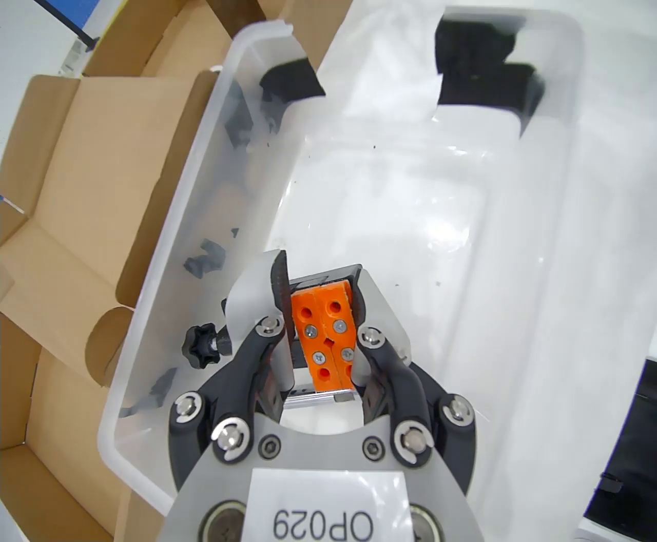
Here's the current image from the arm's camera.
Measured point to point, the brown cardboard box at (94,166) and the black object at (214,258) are twenty-one centimetres apart.
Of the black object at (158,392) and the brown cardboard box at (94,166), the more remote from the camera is the brown cardboard box.
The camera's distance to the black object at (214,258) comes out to nineteen centimetres.
